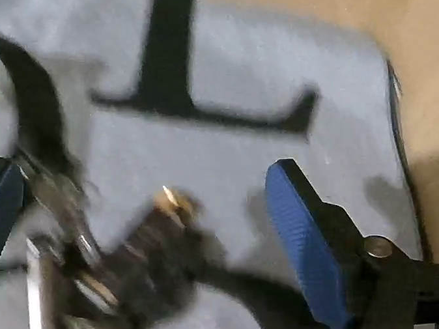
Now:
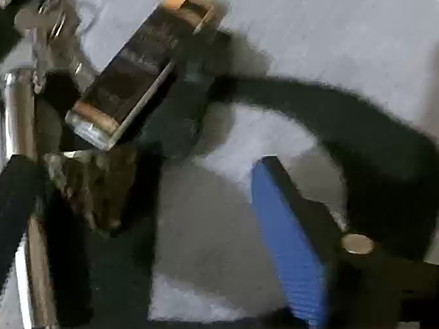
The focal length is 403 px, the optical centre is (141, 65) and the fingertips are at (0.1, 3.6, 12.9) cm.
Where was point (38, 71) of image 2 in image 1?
[56, 245]
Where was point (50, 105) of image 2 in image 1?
[64, 275]
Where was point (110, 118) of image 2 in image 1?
[109, 290]
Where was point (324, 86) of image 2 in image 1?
[270, 281]
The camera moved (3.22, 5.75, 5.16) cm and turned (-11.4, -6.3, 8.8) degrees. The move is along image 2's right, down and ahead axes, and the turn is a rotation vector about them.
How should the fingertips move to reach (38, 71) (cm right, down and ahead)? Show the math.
Same point in image 1: (56, 245)
Lens distortion: too large to triangulate
Depth ≈ 17.1 cm
Right of the camera = (x - centre x) × depth / focal length = (38 - 141) × 17.1 / 403 = -4.4 cm
Down from the camera = (y - centre y) × depth / focal length = (71 - 65) × 17.1 / 403 = 0.3 cm
From the fingertips = (right, down, depth) - fingertips = (-4.4, 0.3, 17.1) - (0.1, 3.6, 12.9) = (-4.5, -3.3, 4.2) cm
Between the fingers? no
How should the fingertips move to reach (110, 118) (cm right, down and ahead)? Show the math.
Same point in image 1: (109, 290)
Lens distortion: too large to triangulate
Depth ≈ 15.0 cm
Right of the camera = (x - centre x) × depth / focal length = (110 - 141) × 15.0 / 403 = -1.2 cm
Down from the camera = (y - centre y) × depth / focal length = (118 - 65) × 15.0 / 403 = 2.0 cm
From the fingertips = (right, down, depth) - fingertips = (-1.2, 2.0, 15.0) - (0.1, 3.6, 12.9) = (-1.3, -1.6, 2.1) cm
Between the fingers? no
